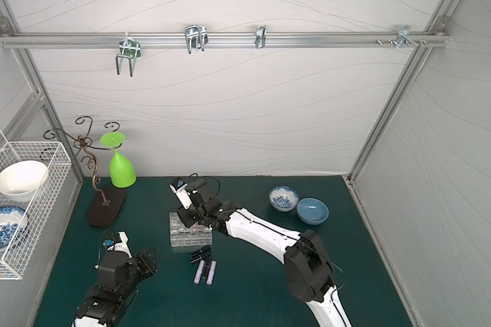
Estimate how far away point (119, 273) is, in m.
0.630
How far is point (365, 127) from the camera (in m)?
1.102
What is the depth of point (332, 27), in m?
0.826
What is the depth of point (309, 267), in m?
0.603
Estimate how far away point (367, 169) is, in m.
1.215
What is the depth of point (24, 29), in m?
0.823
